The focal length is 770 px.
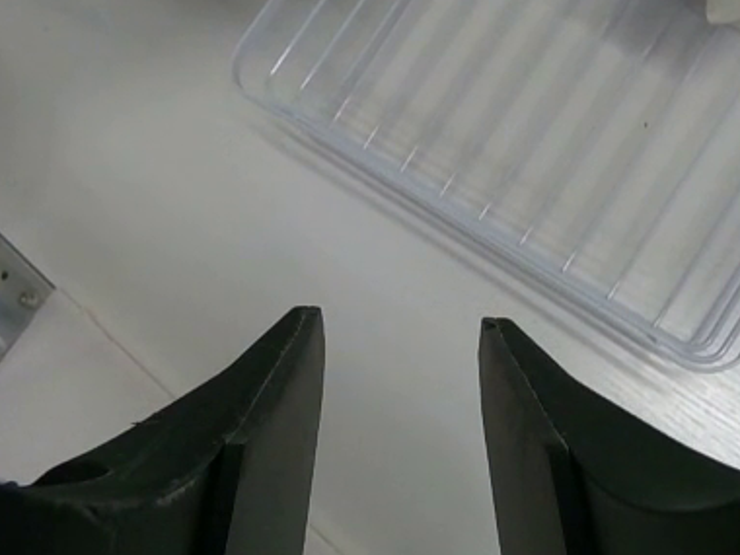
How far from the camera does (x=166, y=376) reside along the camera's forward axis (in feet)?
1.728

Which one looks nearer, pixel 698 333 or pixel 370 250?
pixel 698 333

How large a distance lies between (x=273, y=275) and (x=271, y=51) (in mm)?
165

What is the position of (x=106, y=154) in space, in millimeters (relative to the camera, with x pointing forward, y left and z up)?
(573, 196, 92)

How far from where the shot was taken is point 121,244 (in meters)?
0.555

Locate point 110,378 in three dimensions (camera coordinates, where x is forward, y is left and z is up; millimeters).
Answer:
(538, 177, -68)

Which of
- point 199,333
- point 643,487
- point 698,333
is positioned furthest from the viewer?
point 199,333

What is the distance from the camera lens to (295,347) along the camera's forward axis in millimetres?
123

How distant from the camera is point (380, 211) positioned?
0.503m

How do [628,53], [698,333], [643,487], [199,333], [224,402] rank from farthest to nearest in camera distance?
[199,333], [628,53], [698,333], [224,402], [643,487]

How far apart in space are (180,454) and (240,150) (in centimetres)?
47.5

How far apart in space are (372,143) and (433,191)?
5.5 centimetres

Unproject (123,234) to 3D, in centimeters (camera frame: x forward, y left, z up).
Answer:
(55.6, 17.6, 3.1)

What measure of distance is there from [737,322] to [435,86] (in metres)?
0.239

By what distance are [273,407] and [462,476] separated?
0.380 m

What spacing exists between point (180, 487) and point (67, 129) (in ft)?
1.889

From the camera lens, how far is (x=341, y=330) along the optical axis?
1.630 ft

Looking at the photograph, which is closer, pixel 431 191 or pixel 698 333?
pixel 698 333

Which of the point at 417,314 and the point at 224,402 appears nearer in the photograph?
the point at 224,402

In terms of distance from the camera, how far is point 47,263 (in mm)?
571

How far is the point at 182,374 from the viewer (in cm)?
52.4

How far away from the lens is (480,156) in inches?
19.26

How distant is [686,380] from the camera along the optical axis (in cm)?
43.3
